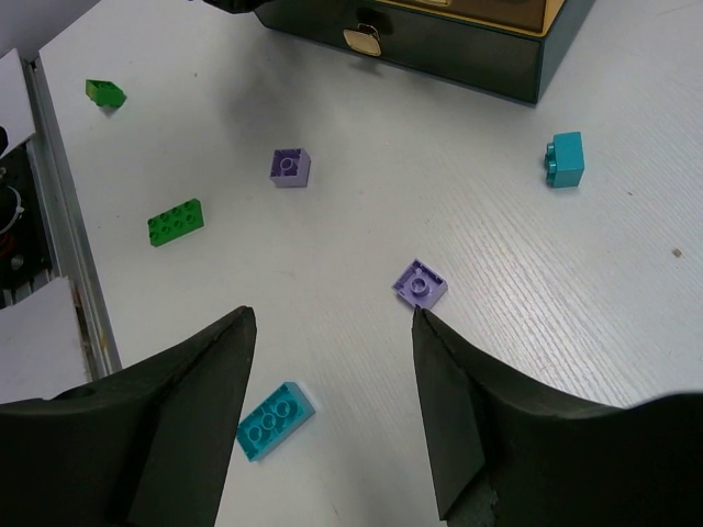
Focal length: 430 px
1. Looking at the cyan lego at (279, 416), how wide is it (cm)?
about 3.5 centimeters
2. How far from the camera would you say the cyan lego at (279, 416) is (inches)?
about 14.0 inches
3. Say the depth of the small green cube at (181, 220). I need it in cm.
about 45.8 centimeters
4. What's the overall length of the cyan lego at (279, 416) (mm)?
about 68 millimeters
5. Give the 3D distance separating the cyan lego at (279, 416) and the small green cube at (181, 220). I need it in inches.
about 9.3 inches
